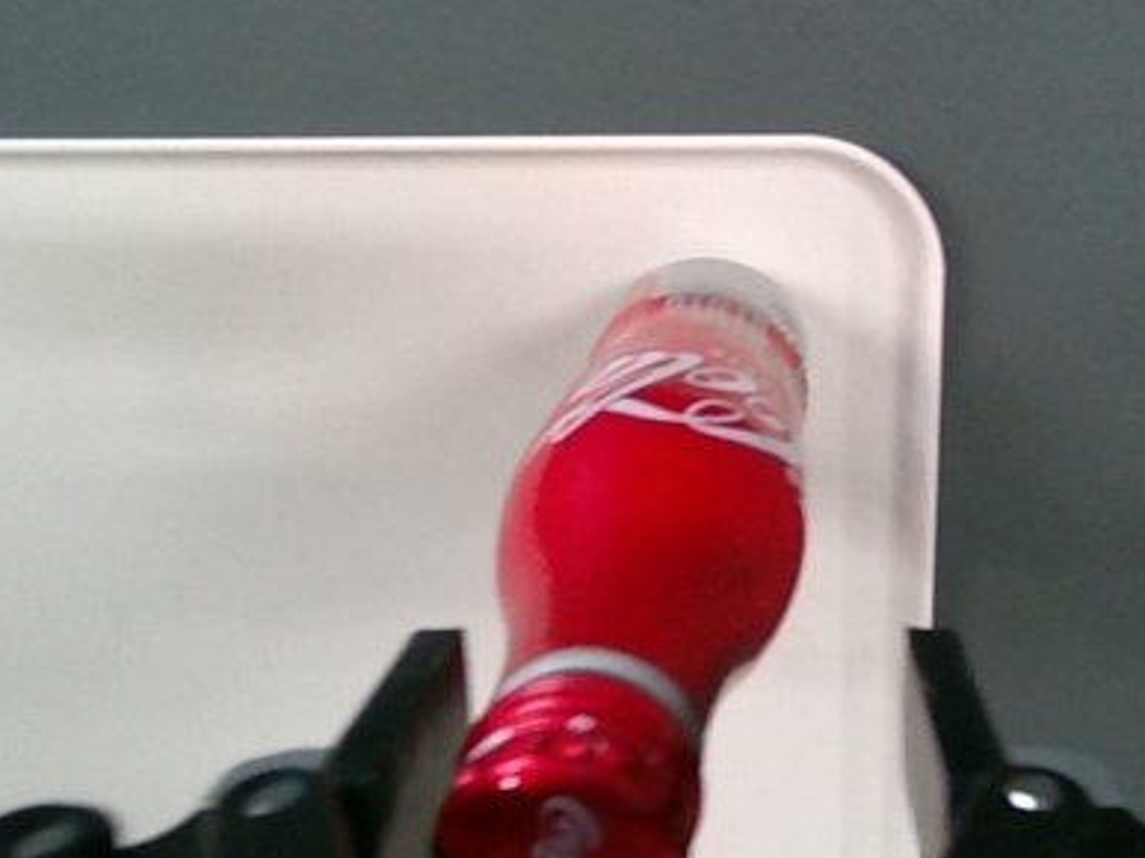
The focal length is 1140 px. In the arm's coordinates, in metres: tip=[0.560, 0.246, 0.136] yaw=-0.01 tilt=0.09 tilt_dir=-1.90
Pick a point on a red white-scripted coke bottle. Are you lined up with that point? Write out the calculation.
Red white-scripted coke bottle: pixel (661, 539)
Spot straight below the gripper: (670, 679)
Error right in the picture ≈ -0.002 m
Error up in the picture ≈ 0.014 m
Picture right, in the arm's axes = (cos(yaw), sin(yaw)) = (cos(-0.01), sin(-0.01)) = (1.000, -0.010)
Picture up, in the arm's axes = (-sin(yaw), cos(yaw)) = (0.010, 1.000)
Move = error right × picture right + error up × picture up = -0.002 × (1.000, -0.010) + 0.014 × (0.010, 1.000) = (-0.002, 0.014) m
New position = tip + move = (0.560, 0.246) + (-0.002, 0.014) = (0.558, 0.260) m
Length of the move = √((-0.002)² + 0.014²) = 0.014 m
Lined up (within 0.02 m)? 0.014 < 0.02, so yes
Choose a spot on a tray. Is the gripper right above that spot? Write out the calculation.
Tray: pixel (140, 436)
Spot straight below the gripper: (670, 679)
Error right in the picture ≈ -0.161 m
Error up in the picture ≈ -0.018 m (measured parallel to the ground, though from here the point appears above the landing spot)
Picture right, in the arm's axes = (cos(yaw), sin(yaw)) = (cos(-0.01), sin(-0.01)) = (1.000, -0.010)
Picture up, in the arm's axes = (-sin(yaw), cos(yaw)) = (0.010, 1.000)
Move = error right × picture right + error up × picture up = -0.161 × (1.000, -0.010) + (-0.018) × (0.010, 1.000) = (-0.161, -0.016) m
New position = tip + move = (0.560, 0.246) + (-0.161, -0.016) = (0.399, 0.230) m
Length of the move = √((-0.161)² + (-0.016)²) = 0.162 m
Lined up (within 0.02 m)? 0.162 ≥ 0.02, so no
